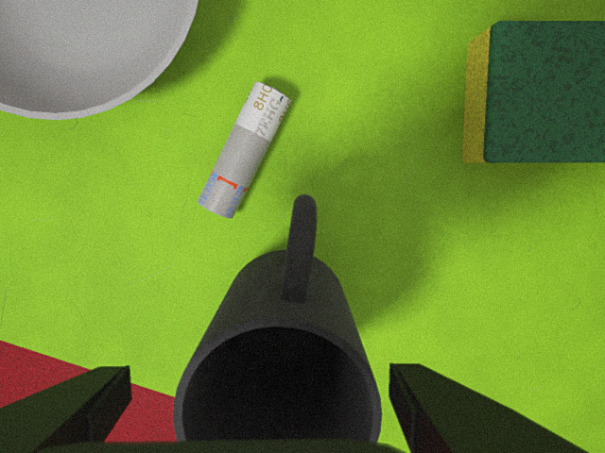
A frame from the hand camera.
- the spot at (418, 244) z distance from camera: 25.4 cm
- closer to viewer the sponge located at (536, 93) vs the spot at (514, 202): The sponge located at (536, 93)
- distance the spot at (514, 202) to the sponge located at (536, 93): 6.5 cm
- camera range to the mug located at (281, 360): 25.9 cm
